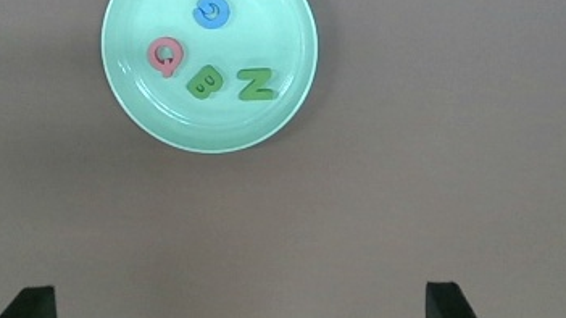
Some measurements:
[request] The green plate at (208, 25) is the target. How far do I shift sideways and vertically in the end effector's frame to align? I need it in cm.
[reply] 5.4 cm to the left / 5.0 cm up
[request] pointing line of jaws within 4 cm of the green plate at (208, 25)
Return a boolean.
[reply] false
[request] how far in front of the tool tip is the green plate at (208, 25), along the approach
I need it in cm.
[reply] approximately 43.1 cm
